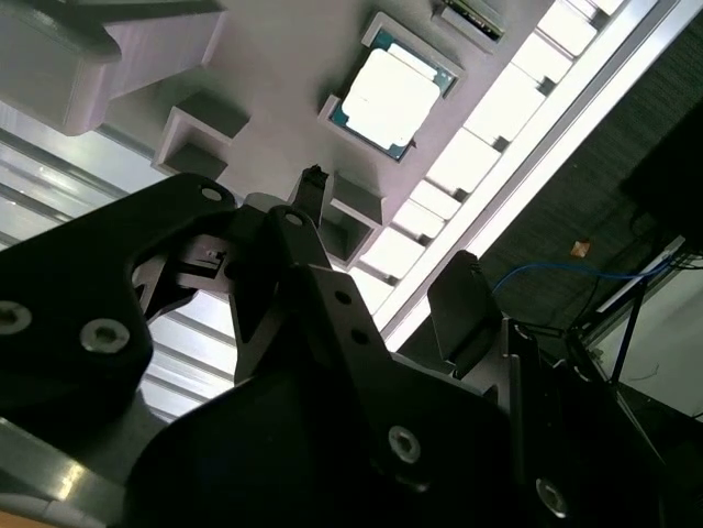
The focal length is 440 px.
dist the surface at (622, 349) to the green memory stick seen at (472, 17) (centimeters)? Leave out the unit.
110.0

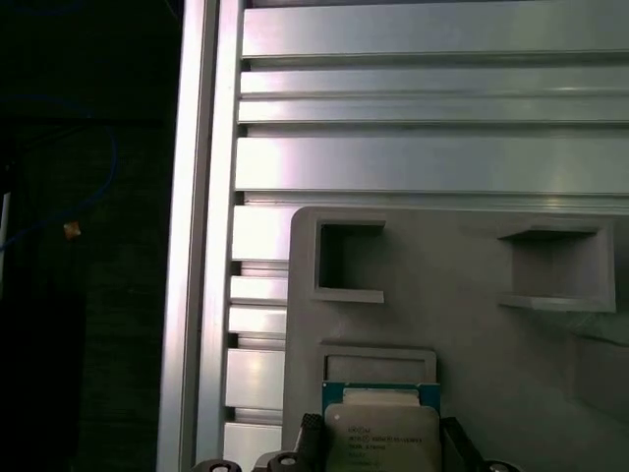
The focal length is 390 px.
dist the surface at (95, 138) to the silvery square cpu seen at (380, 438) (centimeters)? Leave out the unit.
124.4

